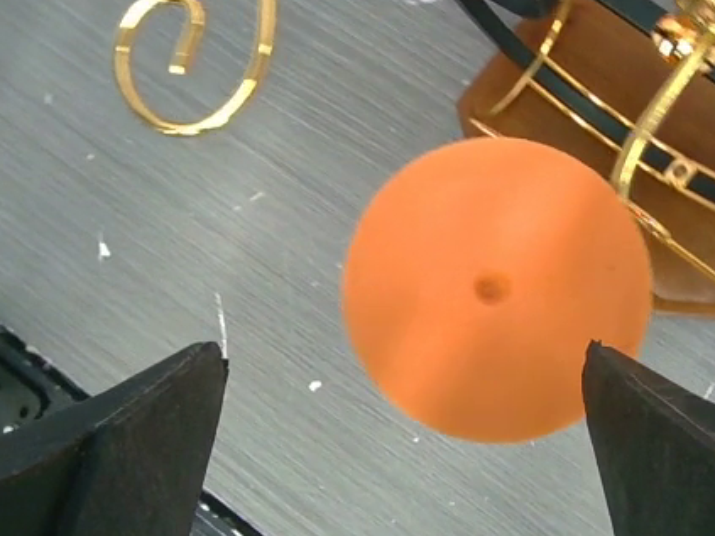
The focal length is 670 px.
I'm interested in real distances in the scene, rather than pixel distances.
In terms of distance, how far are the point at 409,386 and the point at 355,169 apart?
0.31 m

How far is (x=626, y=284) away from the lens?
0.15m

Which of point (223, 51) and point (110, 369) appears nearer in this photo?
point (223, 51)

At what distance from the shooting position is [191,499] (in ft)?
0.43

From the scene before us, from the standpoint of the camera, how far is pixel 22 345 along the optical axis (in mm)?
539

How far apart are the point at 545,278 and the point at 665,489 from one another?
0.06m

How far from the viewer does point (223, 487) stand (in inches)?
19.34

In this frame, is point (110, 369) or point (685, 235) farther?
point (110, 369)

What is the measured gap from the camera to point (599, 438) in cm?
13.5

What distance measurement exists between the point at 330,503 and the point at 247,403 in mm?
92

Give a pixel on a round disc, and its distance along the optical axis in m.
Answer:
(496, 291), 0.155 m

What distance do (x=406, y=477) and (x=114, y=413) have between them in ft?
1.24

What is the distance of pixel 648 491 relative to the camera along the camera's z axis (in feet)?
0.35

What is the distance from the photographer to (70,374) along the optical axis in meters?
0.52

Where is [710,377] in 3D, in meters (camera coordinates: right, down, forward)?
(0.221, 0.069, 0.397)

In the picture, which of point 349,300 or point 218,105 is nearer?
point 349,300

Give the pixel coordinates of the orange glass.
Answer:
(404, 357)

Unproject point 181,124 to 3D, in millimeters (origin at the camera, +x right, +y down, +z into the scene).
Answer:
(-125, -103, 488)

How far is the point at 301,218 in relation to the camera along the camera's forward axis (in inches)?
18.35
